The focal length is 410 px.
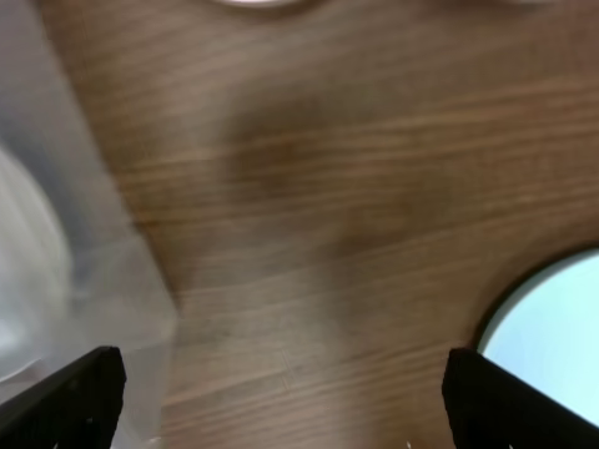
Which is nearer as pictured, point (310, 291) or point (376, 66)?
point (376, 66)

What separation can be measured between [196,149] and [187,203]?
0.113ft

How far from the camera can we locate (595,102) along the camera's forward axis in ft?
0.809

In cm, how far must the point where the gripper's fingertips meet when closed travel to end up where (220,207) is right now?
16.6

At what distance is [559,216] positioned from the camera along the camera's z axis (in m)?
0.269

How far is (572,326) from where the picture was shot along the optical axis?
0.972 ft

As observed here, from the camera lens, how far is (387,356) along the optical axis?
0.970ft

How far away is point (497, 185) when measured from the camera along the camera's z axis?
259 mm

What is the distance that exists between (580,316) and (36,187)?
371 mm

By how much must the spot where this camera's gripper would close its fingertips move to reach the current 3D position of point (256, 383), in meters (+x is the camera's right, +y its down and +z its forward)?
(-0.026, 0.082, 0.200)

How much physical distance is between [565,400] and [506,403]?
1.038ft

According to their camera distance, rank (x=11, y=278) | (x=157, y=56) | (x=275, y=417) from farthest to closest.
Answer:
(x=275, y=417) → (x=11, y=278) → (x=157, y=56)

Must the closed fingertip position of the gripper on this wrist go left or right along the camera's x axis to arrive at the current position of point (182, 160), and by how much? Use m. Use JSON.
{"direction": "left", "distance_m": 0.064}

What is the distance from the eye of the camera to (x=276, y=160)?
242mm

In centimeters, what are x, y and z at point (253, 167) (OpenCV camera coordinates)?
(-2.8, -3.4, 24.2)

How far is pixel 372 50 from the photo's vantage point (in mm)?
227

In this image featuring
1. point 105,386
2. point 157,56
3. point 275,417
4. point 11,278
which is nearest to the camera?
point 105,386

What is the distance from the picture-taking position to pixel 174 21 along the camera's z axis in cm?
21.3

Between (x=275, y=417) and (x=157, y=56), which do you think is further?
(x=275, y=417)

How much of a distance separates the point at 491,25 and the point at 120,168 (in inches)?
8.90

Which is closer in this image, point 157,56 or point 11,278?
point 157,56

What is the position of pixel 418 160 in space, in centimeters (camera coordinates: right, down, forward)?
(7.2, -3.9, 24.9)

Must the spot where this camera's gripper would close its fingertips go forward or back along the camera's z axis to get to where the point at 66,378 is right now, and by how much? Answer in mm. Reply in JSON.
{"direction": "back", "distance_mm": 22}

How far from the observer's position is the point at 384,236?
26.4 cm

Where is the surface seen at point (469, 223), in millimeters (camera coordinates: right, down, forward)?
(109, 0, 266)

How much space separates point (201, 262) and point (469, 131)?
0.184 metres

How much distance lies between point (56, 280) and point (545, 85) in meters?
0.323
